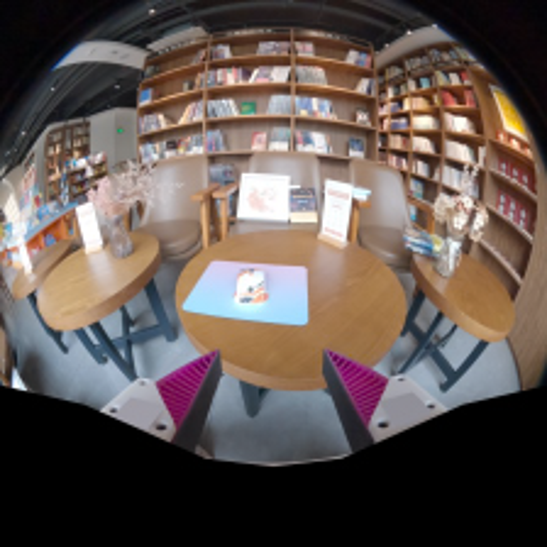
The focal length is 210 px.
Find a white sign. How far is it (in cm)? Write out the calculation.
Location: (262, 196)
Edges: (240, 197), (286, 197)
Span in pixels = 286 - 240 = 46 px
Real span ≈ 26.4 cm
Depth = focal length × real span / span in pixels = 210 × 26.4 / 46 = 120.5 cm
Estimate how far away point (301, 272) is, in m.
0.552
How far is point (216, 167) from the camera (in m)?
1.913
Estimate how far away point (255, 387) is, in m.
0.548
